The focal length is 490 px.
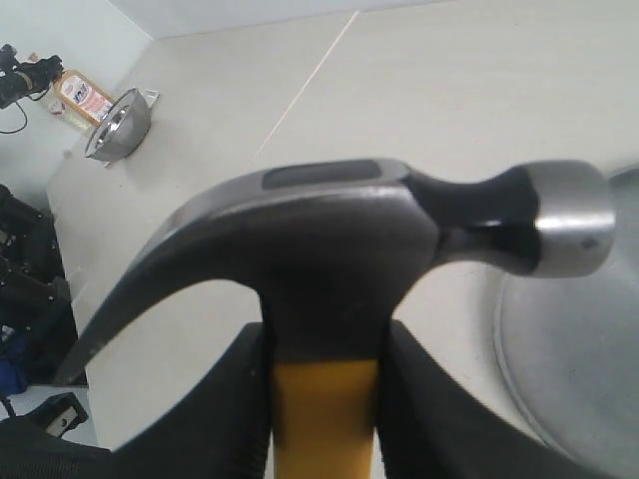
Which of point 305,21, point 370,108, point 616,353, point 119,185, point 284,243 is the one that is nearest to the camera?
point 284,243

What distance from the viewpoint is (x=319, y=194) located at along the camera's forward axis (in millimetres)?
81

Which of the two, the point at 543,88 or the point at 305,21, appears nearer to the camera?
the point at 543,88

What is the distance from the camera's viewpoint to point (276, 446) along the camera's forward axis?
0.359 ft

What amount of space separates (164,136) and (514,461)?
3.942ft

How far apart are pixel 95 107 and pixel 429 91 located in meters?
1.237

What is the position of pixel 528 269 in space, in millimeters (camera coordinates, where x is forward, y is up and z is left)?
(88, -9, -37)

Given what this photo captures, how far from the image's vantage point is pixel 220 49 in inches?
48.16

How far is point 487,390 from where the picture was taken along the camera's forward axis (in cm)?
33.5

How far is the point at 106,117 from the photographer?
1.436 metres

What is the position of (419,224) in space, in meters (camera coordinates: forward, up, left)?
(0.082, 0.000, -0.017)

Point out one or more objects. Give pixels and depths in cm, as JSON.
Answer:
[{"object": "metal bowl", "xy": [121, 124], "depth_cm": 125.4}, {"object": "small bottle", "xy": [83, 97], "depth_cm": 146.1}]

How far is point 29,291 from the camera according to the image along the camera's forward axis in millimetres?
1015

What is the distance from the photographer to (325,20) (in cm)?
85.6

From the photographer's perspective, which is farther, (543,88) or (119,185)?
(119,185)

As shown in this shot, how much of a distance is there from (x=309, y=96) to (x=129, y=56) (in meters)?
1.420

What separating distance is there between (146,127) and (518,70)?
1.057 metres

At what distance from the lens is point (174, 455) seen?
0.066 meters
